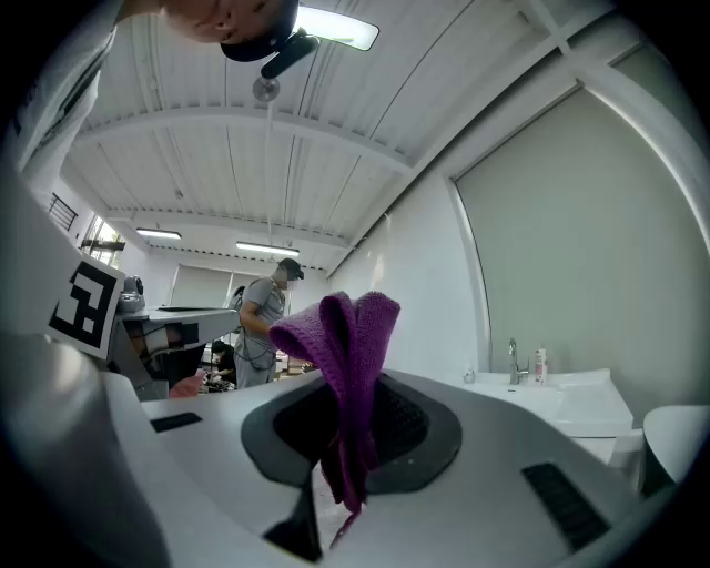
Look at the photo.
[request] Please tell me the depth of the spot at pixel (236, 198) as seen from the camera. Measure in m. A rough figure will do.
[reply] 2.1
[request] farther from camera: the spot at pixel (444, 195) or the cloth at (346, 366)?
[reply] spot at pixel (444, 195)
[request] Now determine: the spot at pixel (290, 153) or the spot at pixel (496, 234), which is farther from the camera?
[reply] spot at pixel (290, 153)
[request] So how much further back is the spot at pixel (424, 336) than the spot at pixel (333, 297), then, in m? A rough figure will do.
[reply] 1.3
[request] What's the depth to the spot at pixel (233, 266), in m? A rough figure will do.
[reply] 3.8
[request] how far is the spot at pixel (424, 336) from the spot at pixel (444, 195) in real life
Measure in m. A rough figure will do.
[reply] 1.3
